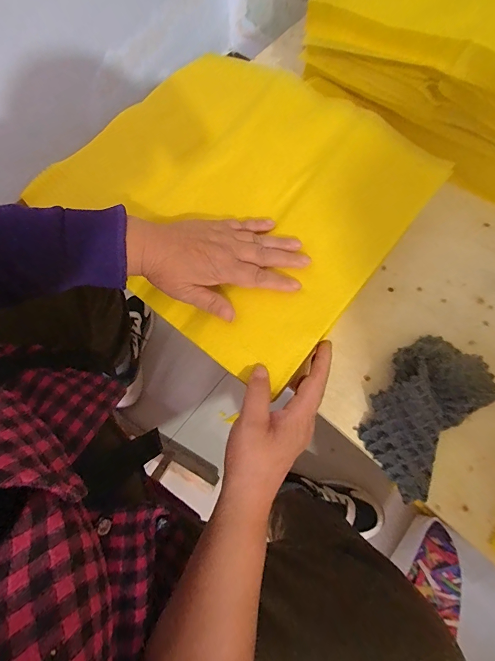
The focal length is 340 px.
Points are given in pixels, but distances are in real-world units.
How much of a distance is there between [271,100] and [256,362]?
309 mm

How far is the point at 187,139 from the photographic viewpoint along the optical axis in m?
0.368

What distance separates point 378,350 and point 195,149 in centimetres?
30.6

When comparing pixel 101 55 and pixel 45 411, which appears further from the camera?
pixel 101 55

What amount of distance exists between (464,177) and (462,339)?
225 mm

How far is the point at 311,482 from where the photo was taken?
664 mm

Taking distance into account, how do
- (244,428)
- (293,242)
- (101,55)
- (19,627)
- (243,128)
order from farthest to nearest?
(101,55)
(243,128)
(293,242)
(244,428)
(19,627)

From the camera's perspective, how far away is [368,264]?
33.3cm

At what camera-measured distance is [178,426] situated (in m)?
0.769

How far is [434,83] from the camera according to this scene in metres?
0.366

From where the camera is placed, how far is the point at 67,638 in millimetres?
181

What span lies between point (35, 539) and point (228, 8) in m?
1.174

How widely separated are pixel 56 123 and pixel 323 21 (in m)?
0.610

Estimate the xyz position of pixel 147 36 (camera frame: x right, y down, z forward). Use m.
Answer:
(-0.236, -0.693, 0.699)

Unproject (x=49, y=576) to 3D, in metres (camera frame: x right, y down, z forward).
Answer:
(-0.103, 0.125, 0.188)

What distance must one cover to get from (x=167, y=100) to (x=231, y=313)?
0.295 m

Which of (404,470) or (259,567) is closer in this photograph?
(259,567)

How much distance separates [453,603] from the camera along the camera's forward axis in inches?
23.37

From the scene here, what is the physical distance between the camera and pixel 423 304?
39.7 cm

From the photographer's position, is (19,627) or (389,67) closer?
(19,627)

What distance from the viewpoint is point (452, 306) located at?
0.397 m

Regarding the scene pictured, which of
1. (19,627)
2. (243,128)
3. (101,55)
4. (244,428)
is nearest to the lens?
(19,627)

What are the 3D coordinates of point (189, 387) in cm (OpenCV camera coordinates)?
(-13.5, 12.2, 78.2)
